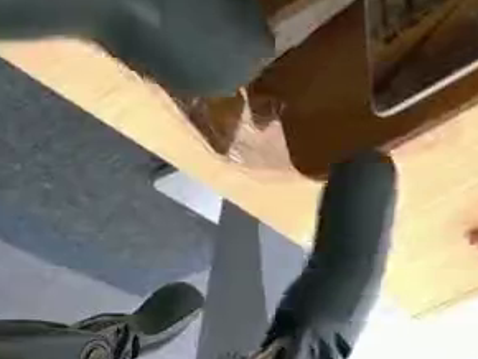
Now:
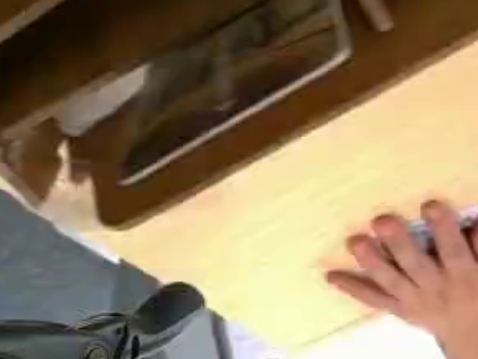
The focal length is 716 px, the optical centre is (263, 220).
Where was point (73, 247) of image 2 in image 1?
[170, 207]
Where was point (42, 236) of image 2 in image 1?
[139, 195]
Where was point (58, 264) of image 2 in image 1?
[155, 223]
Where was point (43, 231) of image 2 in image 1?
[141, 190]
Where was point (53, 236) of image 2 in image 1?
[151, 195]
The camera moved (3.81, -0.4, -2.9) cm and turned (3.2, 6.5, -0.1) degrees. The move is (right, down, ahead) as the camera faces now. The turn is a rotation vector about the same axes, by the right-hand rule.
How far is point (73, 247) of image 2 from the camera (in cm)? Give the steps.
Same point in image 1: (170, 207)
Lens distortion: small
Without the rotation = (170, 207) rotated by (-3.2, -6.5, 0.1) degrees = (86, 247)
Disparity in x = 86 - 73 = 13 px
Pixels from centre = 86 - 263 = -177 px
Depth = (focal length * move right - pixels from centre * move ahead) / disparity = (716 * 3.81 - (-177) * (-2.9)) / 13 = (2727.96 - 513.3) / 13 = 2214.66 / 13 = 170.4 cm
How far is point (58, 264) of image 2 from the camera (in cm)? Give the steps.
Same point in image 1: (155, 223)
Lens distortion: small
Without the rotation = (155, 223) rotated by (-3.2, -6.5, 0.1) degrees = (70, 263)
Disparity in x = 70 - 58 = 12 px
Pixels from centre = 70 - 263 = -193 px
Depth = (focal length * move right - pixels from centre * move ahead) / disparity = (716 * 3.81 - (-193) * (-2.9)) / 12 = (2727.96 - 559.7) / 12 = 2168.26 / 12 = 180.7 cm
